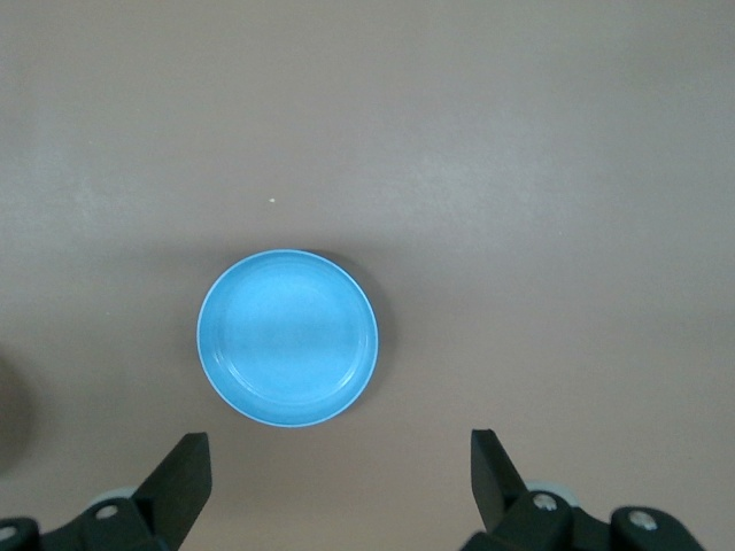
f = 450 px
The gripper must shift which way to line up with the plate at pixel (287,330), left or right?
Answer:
left
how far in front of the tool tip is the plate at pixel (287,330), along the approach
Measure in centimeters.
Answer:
33.2 centimeters
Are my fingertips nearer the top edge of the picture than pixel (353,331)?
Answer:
no
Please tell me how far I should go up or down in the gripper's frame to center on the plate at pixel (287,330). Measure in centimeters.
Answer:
3.8 centimeters down
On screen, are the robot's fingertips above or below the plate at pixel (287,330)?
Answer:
below
